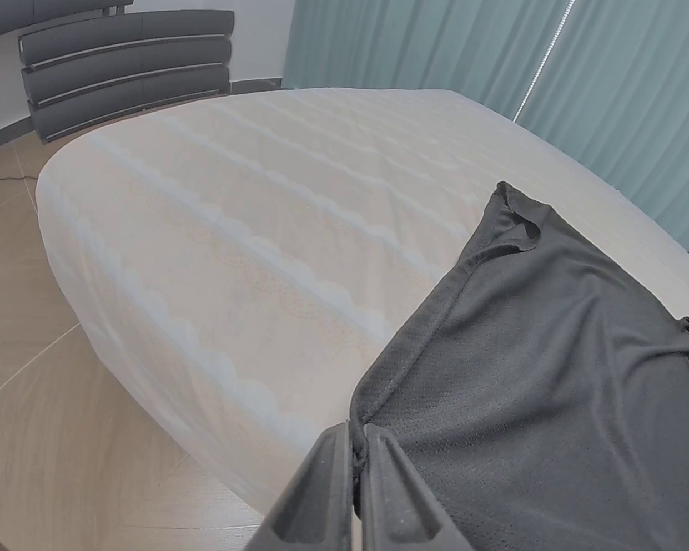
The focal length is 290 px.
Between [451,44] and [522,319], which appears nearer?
[522,319]

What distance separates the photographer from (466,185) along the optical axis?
35.0cm

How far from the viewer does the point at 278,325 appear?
161mm

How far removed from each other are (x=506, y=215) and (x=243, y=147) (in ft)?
0.97

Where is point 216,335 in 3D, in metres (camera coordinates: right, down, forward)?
(-0.072, 0.033, 0.151)

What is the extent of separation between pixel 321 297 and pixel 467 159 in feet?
1.29

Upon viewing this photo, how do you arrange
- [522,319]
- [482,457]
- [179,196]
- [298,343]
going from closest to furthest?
1. [482,457]
2. [298,343]
3. [522,319]
4. [179,196]

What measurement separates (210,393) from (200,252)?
92 mm

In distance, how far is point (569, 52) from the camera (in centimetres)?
94.0

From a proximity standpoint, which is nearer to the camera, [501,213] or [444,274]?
[444,274]

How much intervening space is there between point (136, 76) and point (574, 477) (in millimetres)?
1996

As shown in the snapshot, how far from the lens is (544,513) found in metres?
0.10

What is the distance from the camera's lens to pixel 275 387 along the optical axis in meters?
0.14

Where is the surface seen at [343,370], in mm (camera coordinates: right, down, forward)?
(-1, 52, 151)

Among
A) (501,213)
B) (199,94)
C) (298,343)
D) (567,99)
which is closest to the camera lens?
(298,343)

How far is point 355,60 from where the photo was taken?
1600mm

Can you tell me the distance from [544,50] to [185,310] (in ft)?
5.85

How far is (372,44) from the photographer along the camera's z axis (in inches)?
58.43

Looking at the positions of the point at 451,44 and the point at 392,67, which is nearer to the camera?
the point at 451,44

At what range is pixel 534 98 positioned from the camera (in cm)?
116.7

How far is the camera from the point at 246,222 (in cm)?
20.8

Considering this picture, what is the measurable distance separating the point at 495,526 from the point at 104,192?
345 mm

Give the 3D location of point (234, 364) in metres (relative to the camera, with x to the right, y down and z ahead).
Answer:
(-0.059, 0.047, 0.144)
